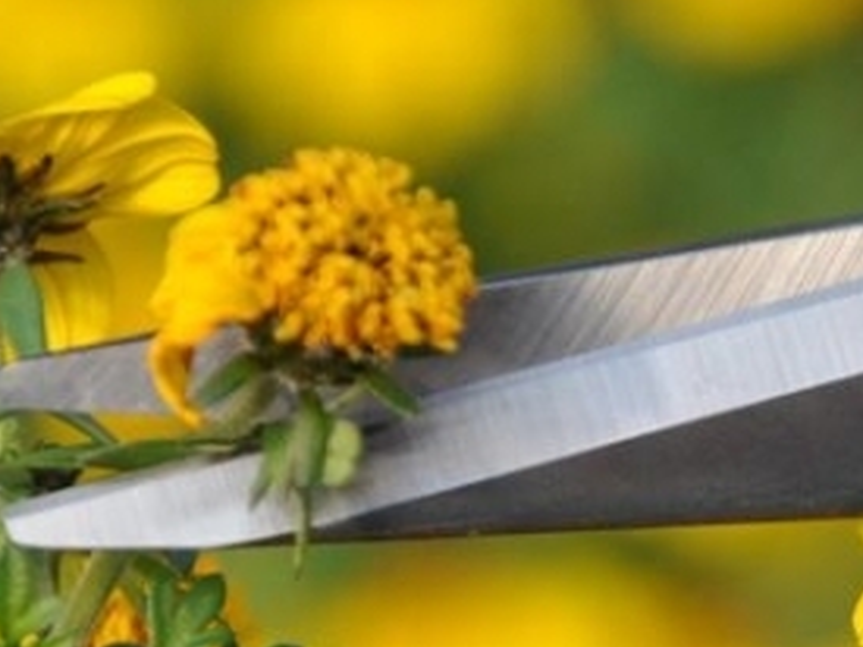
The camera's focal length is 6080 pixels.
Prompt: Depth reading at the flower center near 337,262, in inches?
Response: 12.0

